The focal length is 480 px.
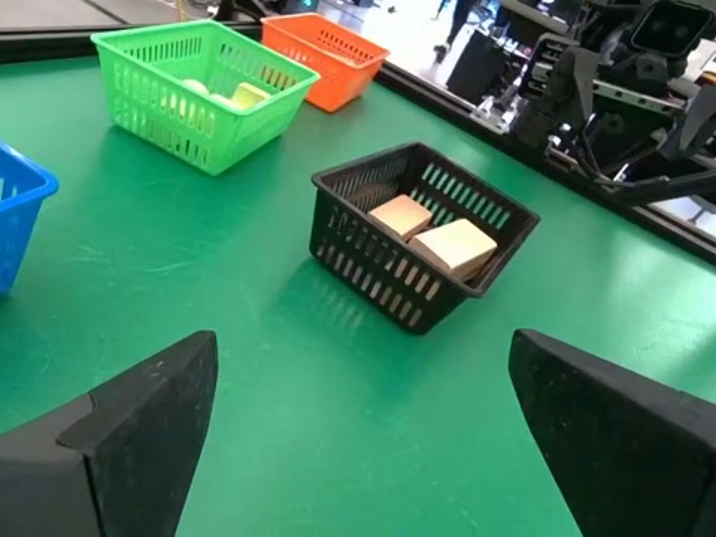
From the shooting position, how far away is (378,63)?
1.833ft

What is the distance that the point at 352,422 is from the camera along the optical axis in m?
0.22

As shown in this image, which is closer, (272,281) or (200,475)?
(200,475)

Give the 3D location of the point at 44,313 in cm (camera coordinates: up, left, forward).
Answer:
(-2.0, 13.5, 19.5)

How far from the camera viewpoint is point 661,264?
0.57 meters

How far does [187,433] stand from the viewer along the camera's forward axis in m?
0.09

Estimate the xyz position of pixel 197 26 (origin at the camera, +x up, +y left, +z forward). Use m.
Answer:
(0.202, 0.134, 0.392)

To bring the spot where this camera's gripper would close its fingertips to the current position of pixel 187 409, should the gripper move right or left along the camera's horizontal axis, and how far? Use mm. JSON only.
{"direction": "left", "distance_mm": 32}

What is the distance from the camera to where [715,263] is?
2.062 ft

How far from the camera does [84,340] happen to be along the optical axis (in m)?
0.19

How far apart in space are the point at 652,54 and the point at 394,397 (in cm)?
39.8

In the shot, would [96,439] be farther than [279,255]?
No

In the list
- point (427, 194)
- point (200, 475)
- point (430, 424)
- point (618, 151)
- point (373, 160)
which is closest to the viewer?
point (200, 475)

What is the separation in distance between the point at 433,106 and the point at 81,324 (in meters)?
0.57

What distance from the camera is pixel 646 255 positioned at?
0.57 metres

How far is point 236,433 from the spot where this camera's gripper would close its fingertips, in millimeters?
108

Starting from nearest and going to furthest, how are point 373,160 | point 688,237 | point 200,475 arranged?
point 200,475
point 373,160
point 688,237

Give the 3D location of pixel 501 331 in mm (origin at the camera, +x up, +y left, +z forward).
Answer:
(-43, -96, 333)

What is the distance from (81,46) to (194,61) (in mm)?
96

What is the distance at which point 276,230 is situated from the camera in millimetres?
317

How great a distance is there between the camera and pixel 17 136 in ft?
0.92

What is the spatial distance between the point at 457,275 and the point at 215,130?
6.97 inches

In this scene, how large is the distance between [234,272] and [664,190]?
0.57 metres

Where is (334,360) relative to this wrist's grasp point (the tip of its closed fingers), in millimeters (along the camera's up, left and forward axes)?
(-27, 13, 139)

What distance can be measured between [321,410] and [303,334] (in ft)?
0.15

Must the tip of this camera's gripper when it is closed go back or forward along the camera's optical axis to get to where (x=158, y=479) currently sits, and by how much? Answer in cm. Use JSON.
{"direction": "back", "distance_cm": 3.5}

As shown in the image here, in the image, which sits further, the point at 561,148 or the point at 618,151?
the point at 561,148
